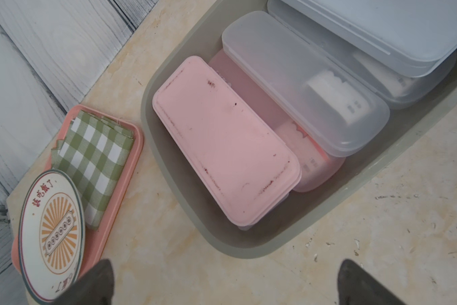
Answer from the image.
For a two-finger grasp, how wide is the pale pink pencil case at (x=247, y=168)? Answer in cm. 8.9
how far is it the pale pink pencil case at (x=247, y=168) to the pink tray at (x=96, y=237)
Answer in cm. 27.3
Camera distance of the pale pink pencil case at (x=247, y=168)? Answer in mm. 231
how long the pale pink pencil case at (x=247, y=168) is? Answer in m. 0.195
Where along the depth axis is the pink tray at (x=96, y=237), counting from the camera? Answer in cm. 35.0
